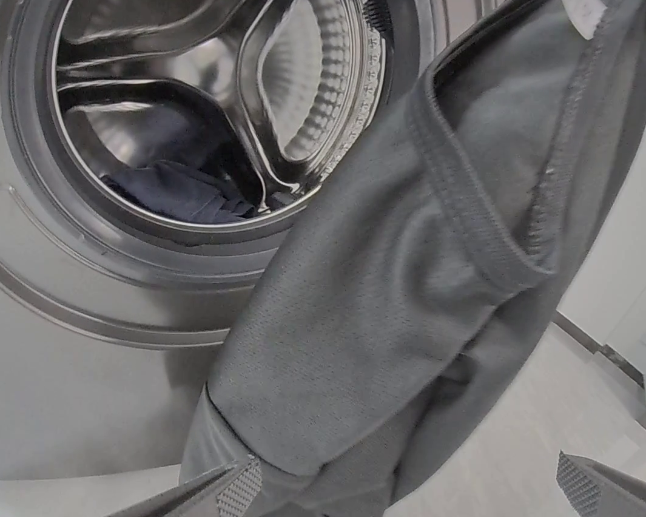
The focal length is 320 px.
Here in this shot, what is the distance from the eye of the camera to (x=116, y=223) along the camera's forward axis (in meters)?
0.237

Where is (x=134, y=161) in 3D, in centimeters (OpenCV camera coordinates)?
(-28.8, -14.9, 45.7)

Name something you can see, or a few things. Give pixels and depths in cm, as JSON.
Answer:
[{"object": "drum", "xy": [184, 79], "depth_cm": 41.1}]

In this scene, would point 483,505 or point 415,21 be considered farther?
point 483,505

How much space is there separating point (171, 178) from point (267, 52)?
8.73 inches

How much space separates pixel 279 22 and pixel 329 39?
0.095 metres

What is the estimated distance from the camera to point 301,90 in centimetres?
51.2

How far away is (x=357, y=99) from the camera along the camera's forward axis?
0.532 meters

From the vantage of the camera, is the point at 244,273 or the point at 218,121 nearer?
the point at 244,273

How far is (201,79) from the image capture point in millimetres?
420

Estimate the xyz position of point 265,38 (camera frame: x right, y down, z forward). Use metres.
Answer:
(-0.097, -0.317, 0.423)

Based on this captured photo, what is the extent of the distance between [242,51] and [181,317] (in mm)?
362

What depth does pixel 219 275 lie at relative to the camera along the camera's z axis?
10.67 inches

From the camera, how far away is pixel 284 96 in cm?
50.6

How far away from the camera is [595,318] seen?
168.3cm

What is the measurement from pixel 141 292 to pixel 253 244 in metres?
0.109

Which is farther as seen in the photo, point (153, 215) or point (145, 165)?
point (145, 165)

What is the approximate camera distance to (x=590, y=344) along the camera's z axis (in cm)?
169.6
